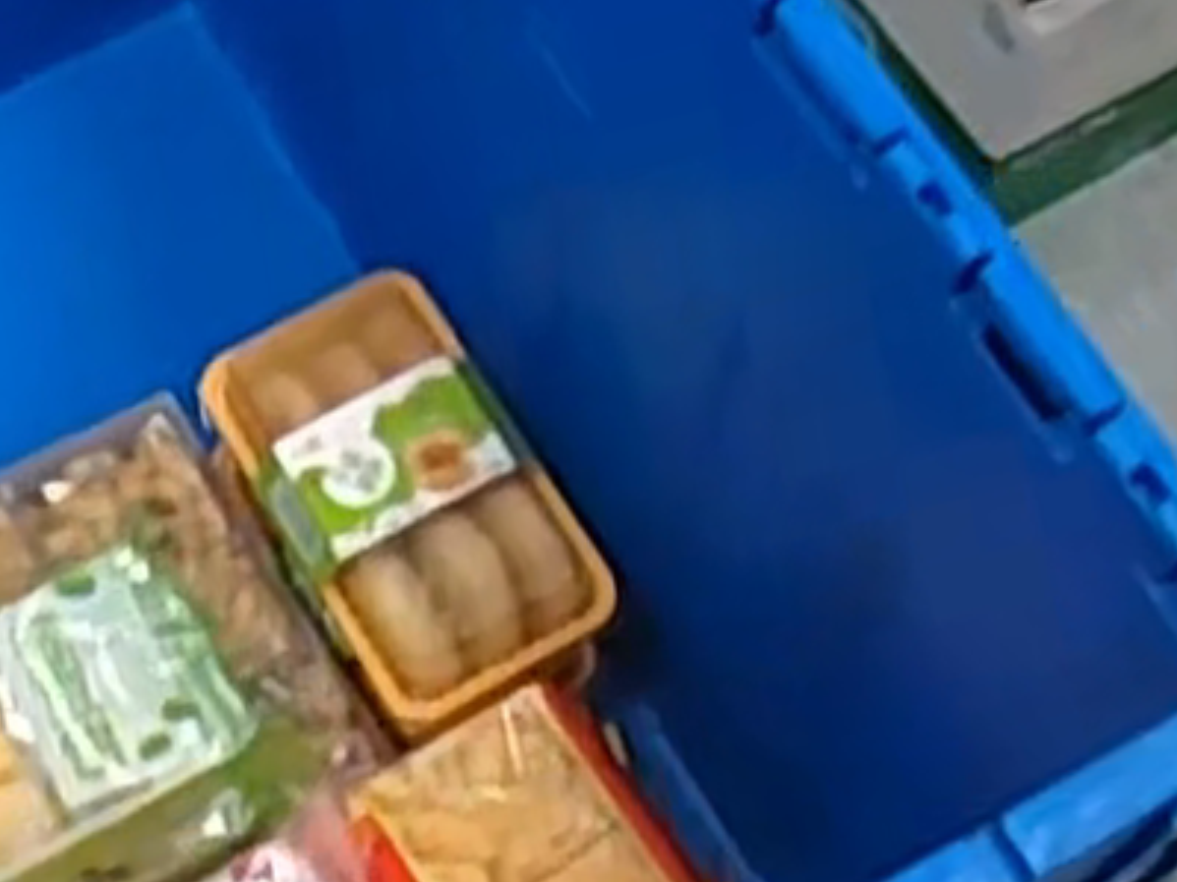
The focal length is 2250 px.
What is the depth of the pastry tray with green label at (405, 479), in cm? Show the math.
Edge pixels: (299, 312), (524, 687)
Actual size ≈ 15.5 cm
Size in the image = √((524 - 299)² + (687 - 312)²) = 437 px
Distance from the camera = focal length × actual size / size in the image = 2250 × 15.5 / 437 = 79.8 cm
